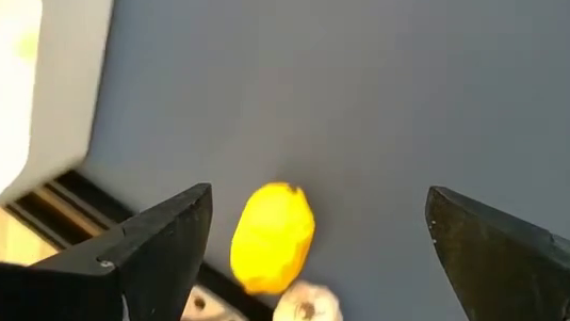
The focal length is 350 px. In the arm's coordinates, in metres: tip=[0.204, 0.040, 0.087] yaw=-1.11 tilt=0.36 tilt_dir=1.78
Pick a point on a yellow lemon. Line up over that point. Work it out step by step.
Yellow lemon: at (274, 230)
Going straight down, the gripper lands at: (357, 134)
Gap right in the picture ≈ -0.039 m
Gap up in the picture ≈ -0.052 m
Picture right, in the arm's axes = (cos(yaw), sin(yaw)) = (cos(-1.11), sin(-1.11)) = (0.445, -0.896)
Picture up, in the arm's axes = (-sin(yaw), cos(yaw)) = (0.896, 0.445)
Move = gap right · picture right + gap up · picture up = -0.039 · (0.445, -0.896) + (-0.052) · (0.896, 0.445) = (-0.064, 0.012) m
New position = tip + move = (0.204, 0.040) + (-0.064, 0.012) = (0.140, 0.052) m
Distance to move = √((-0.064)² + 0.012²) = 0.065 m
Lined up to begin with (within 0.02 m)? 0.065 ≥ 0.02, so no
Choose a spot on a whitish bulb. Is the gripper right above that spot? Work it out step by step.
Whitish bulb: at (308, 309)
Going straight down, the gripper lands at: (357, 134)
Gap right in the picture ≈ -0.020 m
Gap up in the picture ≈ -0.105 m
Picture right, in the arm's axes = (cos(yaw), sin(yaw)) = (cos(-1.11), sin(-1.11)) = (0.445, -0.896)
Picture up, in the arm's axes = (-sin(yaw), cos(yaw)) = (0.896, 0.445)
Move = gap right · picture right + gap up · picture up = -0.020 · (0.445, -0.896) + (-0.105) · (0.896, 0.445) = (-0.103, -0.029) m
New position = tip + move = (0.204, 0.040) + (-0.103, -0.029) = (0.101, 0.011) m
Distance to move = √((-0.103)² + (-0.029)²) = 0.107 m
Lined up (within 0.02 m)? 0.107 ≥ 0.02, so no
